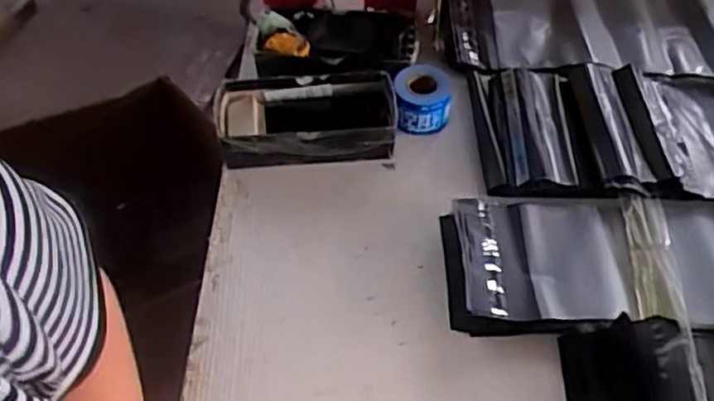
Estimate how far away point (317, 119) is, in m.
0.819
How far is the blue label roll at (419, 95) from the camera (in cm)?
87.7
